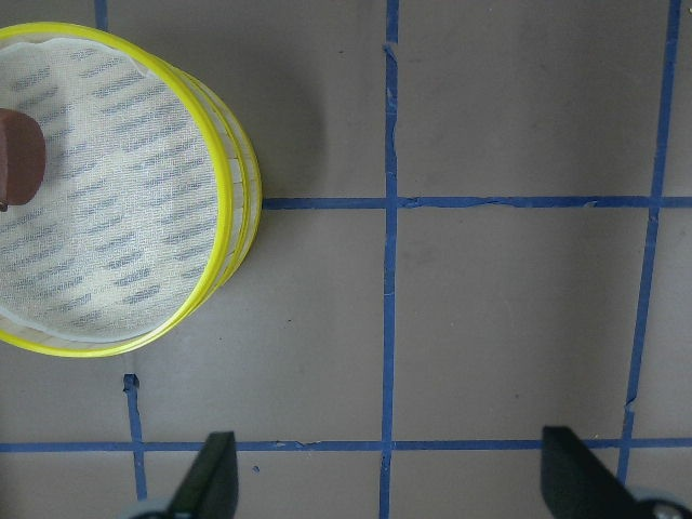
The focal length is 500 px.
how much behind point 226,492 is point 391,205
Use cm. Roughly is fine. Just the number. 31
Is the separation between point 308,334 and the camera under 30cm? (Y/N) N
How far does the camera sit from point 416,16? Use cm. Roughly is fine. Just the number. 41
Find the distance between point 31,371 and the camera. Use cm. Roughly is fine. Just the number. 48
How far is point 391,205 from point 226,492? Use cm. Roughly is fine. Just the number. 34
